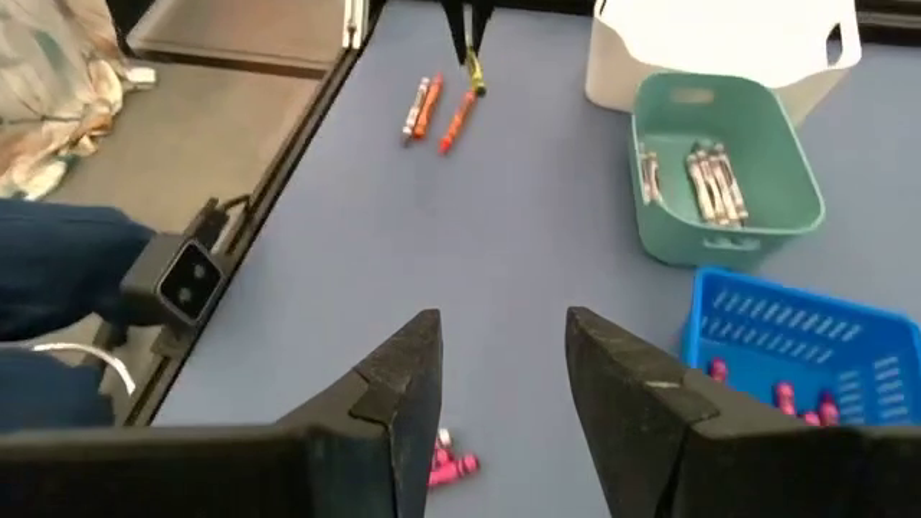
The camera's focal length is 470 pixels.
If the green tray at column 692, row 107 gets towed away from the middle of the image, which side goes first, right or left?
right
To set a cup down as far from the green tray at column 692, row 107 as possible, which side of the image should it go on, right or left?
left
